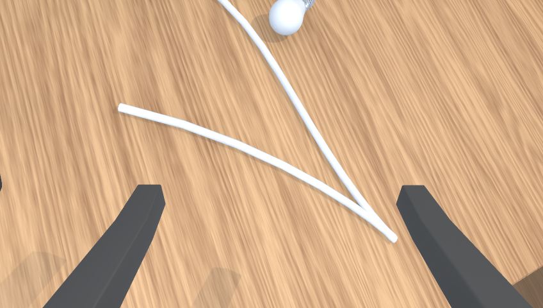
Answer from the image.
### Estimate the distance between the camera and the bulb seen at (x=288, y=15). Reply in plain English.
Close to 23.9 centimetres.

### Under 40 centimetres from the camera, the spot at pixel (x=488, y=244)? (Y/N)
Y

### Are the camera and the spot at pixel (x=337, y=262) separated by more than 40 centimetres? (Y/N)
N

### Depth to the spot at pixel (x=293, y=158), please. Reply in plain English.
Around 23.1 centimetres.

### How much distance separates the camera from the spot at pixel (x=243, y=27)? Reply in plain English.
The camera is 25.2 centimetres from the spot at pixel (x=243, y=27).

